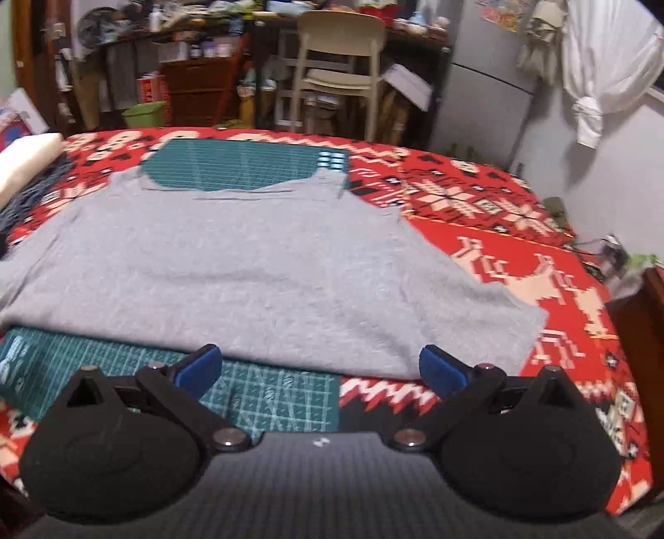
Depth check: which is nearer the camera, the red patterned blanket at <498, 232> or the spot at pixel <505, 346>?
spot at pixel <505, 346>

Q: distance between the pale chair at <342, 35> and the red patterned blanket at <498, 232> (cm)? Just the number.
104.4

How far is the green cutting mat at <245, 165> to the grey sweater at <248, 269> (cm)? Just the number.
20.4

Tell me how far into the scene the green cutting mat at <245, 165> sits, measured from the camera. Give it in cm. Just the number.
38.3

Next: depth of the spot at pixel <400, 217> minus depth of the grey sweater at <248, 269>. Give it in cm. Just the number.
6.1

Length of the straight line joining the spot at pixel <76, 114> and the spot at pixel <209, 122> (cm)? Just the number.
125.0

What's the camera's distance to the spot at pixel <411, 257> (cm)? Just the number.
26.4

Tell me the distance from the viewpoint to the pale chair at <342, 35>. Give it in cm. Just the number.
91.8

